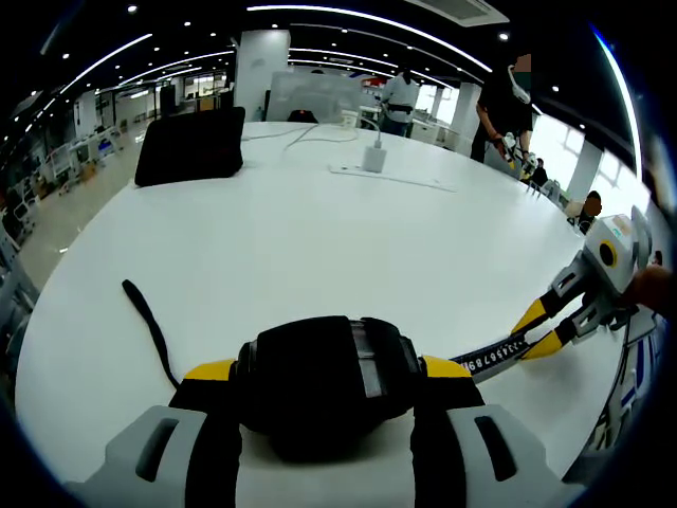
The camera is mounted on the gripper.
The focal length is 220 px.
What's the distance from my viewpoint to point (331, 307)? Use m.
~0.187 m
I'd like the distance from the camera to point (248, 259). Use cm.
~21.3 cm
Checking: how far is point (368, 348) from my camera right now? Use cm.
~7.6 cm
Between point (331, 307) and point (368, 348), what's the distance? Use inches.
~4.4 in
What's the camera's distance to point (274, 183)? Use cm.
~34.2 cm
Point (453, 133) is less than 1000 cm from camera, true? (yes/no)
yes
